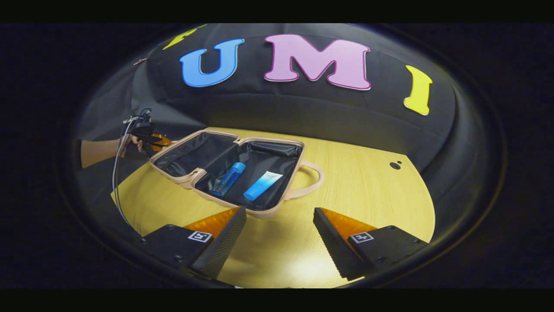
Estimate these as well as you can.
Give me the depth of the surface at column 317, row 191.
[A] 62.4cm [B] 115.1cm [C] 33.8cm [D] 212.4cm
[C]
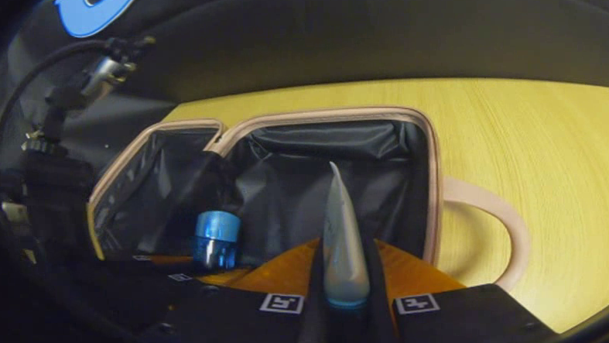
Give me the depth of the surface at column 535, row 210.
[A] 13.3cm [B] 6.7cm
[A]
